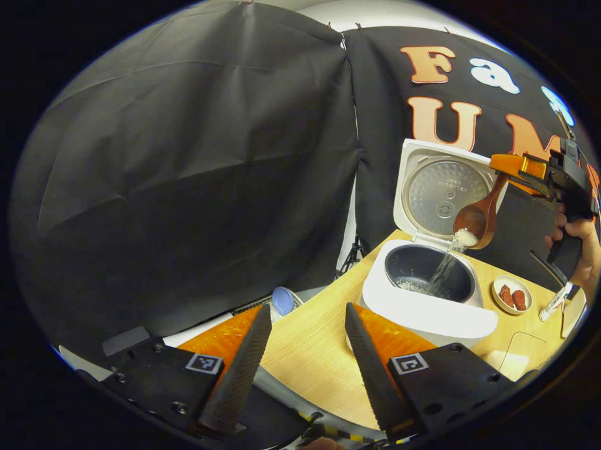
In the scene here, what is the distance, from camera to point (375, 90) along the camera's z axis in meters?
0.746

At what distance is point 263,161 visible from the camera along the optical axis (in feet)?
1.948

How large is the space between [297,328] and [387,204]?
83.0 centimetres

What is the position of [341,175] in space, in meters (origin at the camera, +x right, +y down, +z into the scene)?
(0.203, -0.282, 0.955)

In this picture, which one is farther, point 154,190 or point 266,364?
point 154,190

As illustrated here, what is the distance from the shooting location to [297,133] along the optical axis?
2.149 feet

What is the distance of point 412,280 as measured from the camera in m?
0.422

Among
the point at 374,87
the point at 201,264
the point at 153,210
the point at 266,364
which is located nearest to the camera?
the point at 266,364

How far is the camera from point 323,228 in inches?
40.88

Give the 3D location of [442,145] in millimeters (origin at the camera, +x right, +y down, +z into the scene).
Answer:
(277, -181, 293)

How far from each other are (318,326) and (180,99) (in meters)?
0.678

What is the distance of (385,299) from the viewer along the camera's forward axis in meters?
0.228

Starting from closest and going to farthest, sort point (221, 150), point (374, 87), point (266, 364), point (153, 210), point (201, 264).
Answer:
point (266, 364) → point (153, 210) → point (221, 150) → point (201, 264) → point (374, 87)

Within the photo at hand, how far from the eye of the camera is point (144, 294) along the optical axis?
1.532 feet

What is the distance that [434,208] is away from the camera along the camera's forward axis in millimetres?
369

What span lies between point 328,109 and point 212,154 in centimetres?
57.1

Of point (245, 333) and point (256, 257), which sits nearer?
point (245, 333)

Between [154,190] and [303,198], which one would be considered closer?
[154,190]

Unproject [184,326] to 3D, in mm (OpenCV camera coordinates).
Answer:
(-503, 492, 654)

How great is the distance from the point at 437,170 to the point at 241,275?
0.759m

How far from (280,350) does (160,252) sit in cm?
43.1

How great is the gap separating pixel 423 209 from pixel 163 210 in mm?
627

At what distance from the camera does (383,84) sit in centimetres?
69.7
